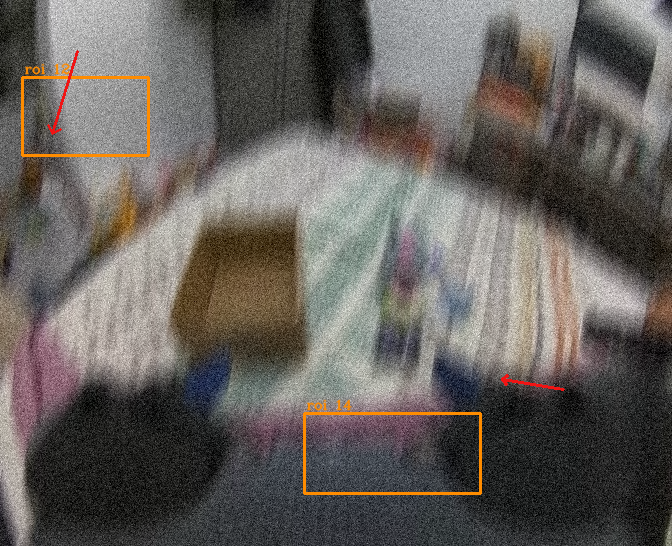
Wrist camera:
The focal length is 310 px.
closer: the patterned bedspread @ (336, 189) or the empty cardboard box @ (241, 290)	the empty cardboard box
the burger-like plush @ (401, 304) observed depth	44.3 centimeters
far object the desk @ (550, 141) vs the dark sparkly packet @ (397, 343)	the desk
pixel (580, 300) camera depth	49.3 centimeters
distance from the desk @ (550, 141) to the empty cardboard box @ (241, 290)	77.4 centimeters
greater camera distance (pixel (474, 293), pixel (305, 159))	pixel (305, 159)
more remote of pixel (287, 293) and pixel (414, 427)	pixel (287, 293)
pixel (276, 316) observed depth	44.5 centimeters
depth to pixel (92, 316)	41.5 centimeters
